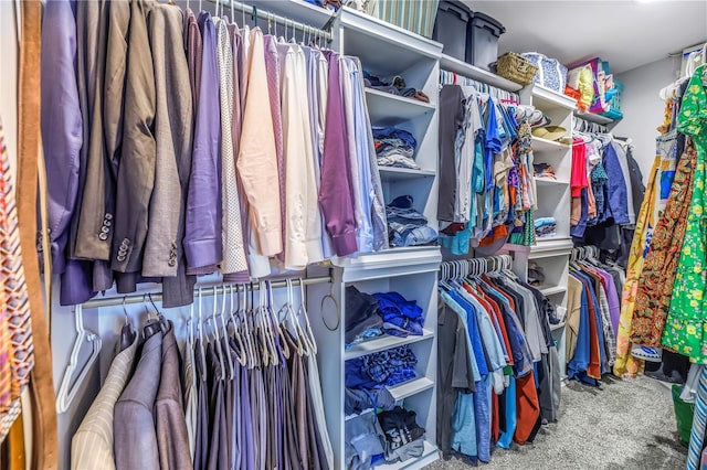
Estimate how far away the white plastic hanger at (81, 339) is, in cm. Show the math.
Endpoints: (81, 304), (59, 414)
Real size ≈ 28.4 cm
Size in the image = √((81 - 59)² + (414 - 304)²) = 112 px
Focal length ≈ 320 px
Distance = focal length · real size / size in the image = 320 · 28.4 / 112 = 81.1 cm
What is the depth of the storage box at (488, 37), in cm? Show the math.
Endpoints: (490, 16), (475, 66)
Real size ≈ 30.3 cm
Size in the image = √((490 - 475)² + (66 - 16)²) = 52 px
Distance = focal length · real size / size in the image = 320 · 30.3 / 52 = 186.5 cm
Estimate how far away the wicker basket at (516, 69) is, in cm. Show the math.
Endpoints: (496, 59), (535, 77)
Real size ≈ 25.2 cm
Size in the image = √((535 - 496)² + (77 - 59)²) = 43 px
Distance = focal length · real size / size in the image = 320 · 25.2 / 43 = 187.5 cm
